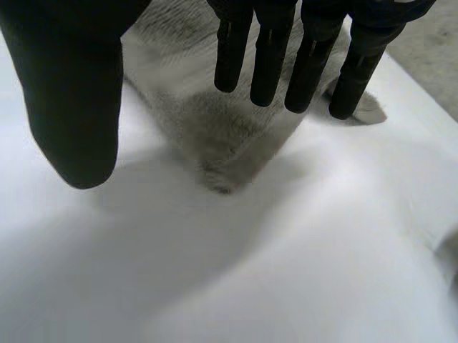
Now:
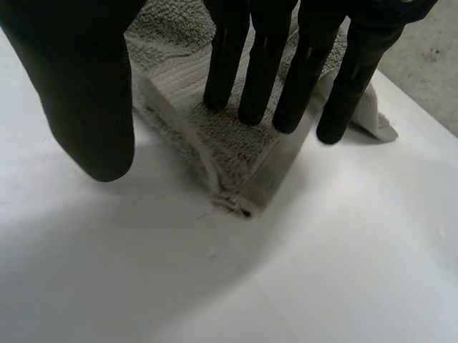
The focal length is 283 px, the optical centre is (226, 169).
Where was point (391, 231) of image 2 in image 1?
[363, 200]
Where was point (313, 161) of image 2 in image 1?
[301, 138]
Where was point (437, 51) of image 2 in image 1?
[444, 34]
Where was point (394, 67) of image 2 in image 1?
[401, 50]
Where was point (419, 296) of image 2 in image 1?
[379, 252]
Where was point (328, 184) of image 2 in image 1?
[312, 159]
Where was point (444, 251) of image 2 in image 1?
[410, 219]
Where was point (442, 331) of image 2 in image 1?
[394, 278]
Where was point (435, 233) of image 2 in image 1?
[405, 204]
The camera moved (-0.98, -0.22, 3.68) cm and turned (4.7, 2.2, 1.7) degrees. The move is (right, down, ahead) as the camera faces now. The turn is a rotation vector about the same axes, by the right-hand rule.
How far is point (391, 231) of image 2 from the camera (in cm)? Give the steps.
In image 1: (363, 200)
Lens distortion: small
Without the rotation = (363, 200) rotated by (-4.7, -2.2, -1.7) degrees = (353, 219)
Disparity in x = 353 − 391 = -38 px
Pixels from centre = 353 − 226 = 127 px
Depth = (focal length × move right − pixels from centre × move ahead) ÷ disparity = (283 × (-0.98) − 127 × 3.68) ÷ (-38) = (-277.34 − 467.36) ÷ (-38) = -744.7 ÷ (-38) = 19.6 cm
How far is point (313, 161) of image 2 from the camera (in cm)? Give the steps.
In image 1: (301, 138)
Lens distortion: small
Without the rotation = (301, 138) rotated by (-4.7, -2.2, -1.7) degrees = (288, 159)
Disparity in x = 288 − 313 = -25 px
Pixels from centre = 288 − 226 = 62 px
Depth = (focal length × move right − pixels from centre × move ahead) ÷ disparity = (283 × (-0.98) − 62 × 3.68) ÷ (-25) = (-277.34 − 228.16) ÷ (-25) = -505.5 ÷ (-25) = 20.2 cm
